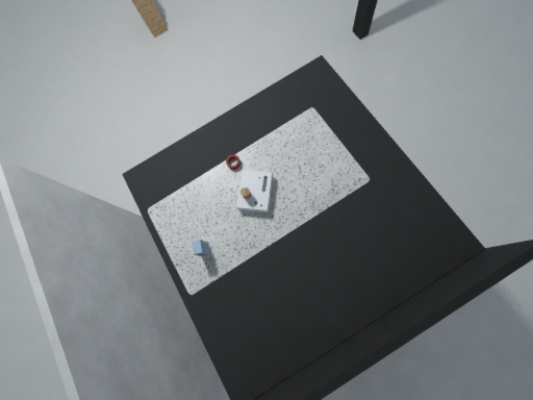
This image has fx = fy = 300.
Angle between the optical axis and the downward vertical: 17°
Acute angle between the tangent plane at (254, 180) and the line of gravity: 90°
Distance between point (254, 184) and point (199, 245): 25.2 cm
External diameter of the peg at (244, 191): 2.9 cm
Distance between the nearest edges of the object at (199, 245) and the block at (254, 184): 14.3 cm
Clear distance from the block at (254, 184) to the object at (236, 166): 2.9 cm
